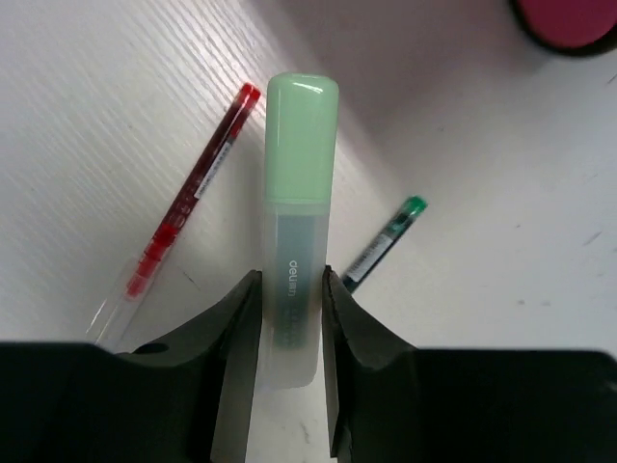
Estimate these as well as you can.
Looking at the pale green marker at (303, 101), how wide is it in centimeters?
Around 2.2 cm
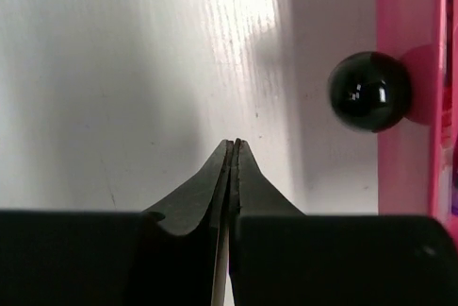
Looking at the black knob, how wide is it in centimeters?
Around 2.9 cm
